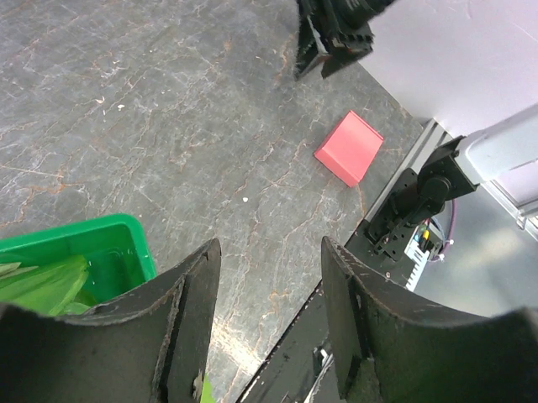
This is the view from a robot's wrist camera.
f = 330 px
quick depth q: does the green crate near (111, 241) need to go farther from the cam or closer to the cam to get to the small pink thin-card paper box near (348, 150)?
Farther.
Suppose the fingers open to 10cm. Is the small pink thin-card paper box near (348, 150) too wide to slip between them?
No.
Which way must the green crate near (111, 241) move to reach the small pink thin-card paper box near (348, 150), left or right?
Right.
